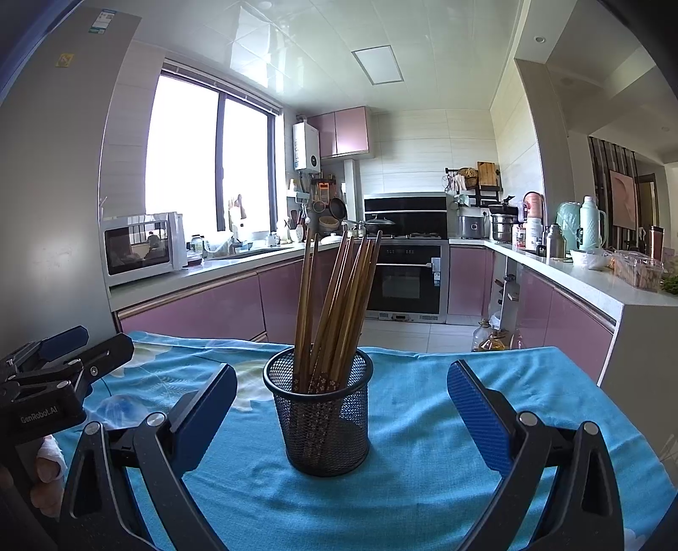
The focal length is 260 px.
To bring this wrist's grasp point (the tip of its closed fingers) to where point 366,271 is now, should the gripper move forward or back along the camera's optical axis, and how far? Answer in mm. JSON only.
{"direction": "forward", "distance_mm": 121}

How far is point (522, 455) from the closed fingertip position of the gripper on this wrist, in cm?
9.6

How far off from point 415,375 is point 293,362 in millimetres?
191

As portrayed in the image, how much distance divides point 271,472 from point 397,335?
2.072 metres

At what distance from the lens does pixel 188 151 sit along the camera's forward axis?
1.371 meters

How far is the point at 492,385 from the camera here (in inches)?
11.27

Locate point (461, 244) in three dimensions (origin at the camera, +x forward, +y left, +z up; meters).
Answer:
(2.066, -1.058, 0.428)

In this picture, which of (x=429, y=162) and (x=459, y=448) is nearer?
(x=459, y=448)

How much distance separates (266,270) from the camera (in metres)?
1.281

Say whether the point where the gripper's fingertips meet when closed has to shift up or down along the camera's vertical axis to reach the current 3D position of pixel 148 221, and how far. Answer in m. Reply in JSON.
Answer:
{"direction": "up", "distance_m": 0.314}

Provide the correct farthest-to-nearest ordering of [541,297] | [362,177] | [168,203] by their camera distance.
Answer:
[362,177] → [168,203] → [541,297]

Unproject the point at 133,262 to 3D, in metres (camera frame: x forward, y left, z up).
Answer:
(0.757, 0.787, 0.120)

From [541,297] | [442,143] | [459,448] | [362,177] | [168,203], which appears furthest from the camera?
[362,177]

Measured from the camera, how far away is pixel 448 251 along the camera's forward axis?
212.5 cm

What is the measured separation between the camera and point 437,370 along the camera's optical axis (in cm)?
34.3

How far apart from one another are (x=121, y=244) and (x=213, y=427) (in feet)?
3.309

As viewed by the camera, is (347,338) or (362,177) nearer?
(347,338)

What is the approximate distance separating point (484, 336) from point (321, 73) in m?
2.410

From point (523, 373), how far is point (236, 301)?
107.3 centimetres

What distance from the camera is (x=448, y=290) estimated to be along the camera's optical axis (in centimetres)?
221.4

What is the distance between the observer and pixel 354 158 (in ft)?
8.726

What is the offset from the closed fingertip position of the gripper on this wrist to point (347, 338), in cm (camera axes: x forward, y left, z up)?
(10.1, -0.6, -0.3)

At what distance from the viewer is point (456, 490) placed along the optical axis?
0.155 meters

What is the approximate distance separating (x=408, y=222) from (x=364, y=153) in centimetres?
88.6

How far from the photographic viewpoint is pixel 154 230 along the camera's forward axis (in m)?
0.807

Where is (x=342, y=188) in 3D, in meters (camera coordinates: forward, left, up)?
(2.863, -0.030, 1.223)

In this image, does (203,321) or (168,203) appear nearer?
(203,321)
